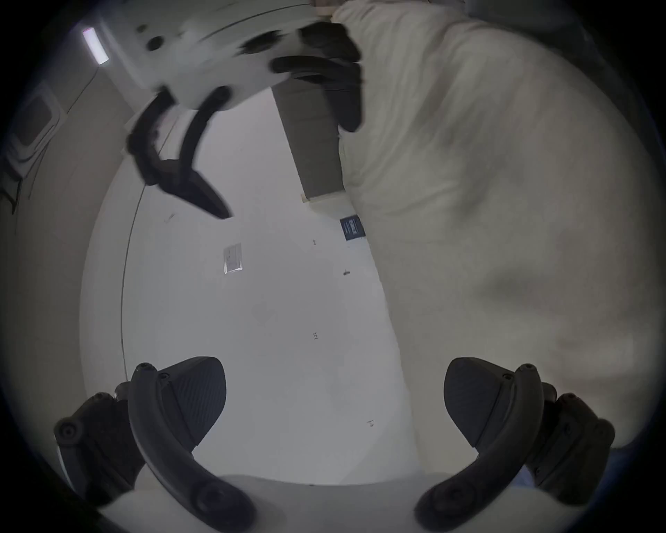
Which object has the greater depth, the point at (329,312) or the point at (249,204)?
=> the point at (249,204)
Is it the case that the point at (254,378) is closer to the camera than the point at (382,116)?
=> no
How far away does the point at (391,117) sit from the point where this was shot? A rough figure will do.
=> roughly 42 cm
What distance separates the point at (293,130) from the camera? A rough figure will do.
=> roughly 78 cm
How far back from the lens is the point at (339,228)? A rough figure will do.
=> roughly 137 cm
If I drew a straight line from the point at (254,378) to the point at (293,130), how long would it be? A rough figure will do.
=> roughly 145 cm
